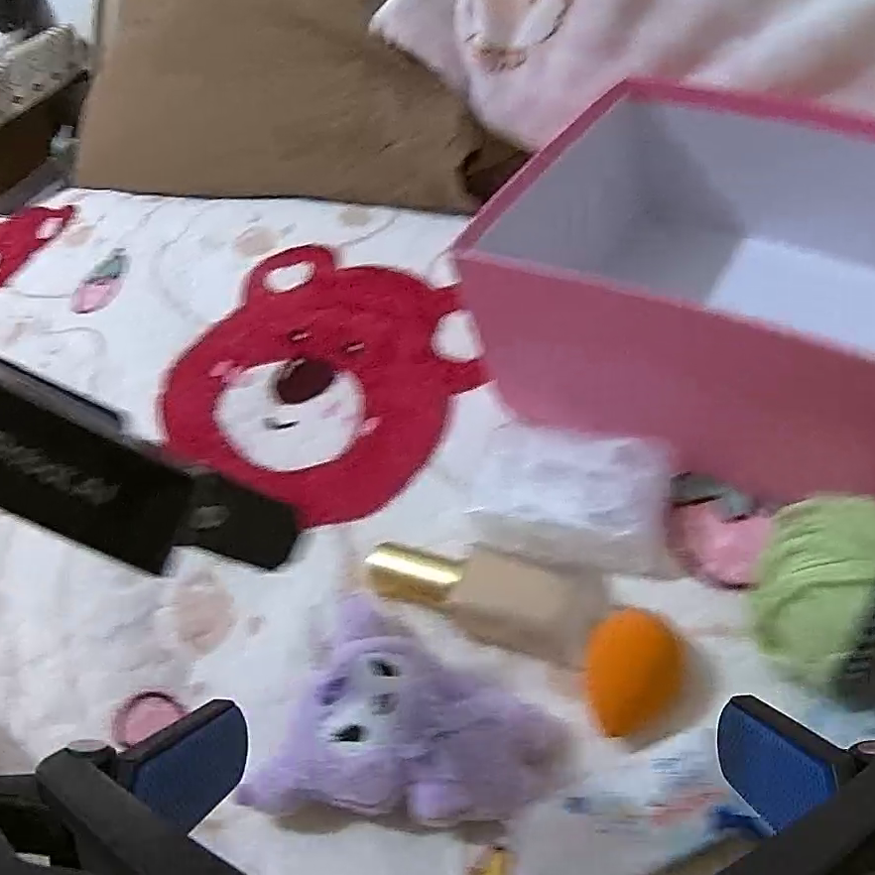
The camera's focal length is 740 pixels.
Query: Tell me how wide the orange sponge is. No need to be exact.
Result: Just about 4 centimeters.
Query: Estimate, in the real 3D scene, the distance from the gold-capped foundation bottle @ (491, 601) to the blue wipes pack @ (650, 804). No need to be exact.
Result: About 11 centimeters.
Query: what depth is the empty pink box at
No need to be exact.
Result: About 28 centimeters from the camera.
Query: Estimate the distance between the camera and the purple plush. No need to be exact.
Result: Maybe 26 centimeters.
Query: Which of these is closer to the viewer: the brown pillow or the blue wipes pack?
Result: The blue wipes pack, I think.
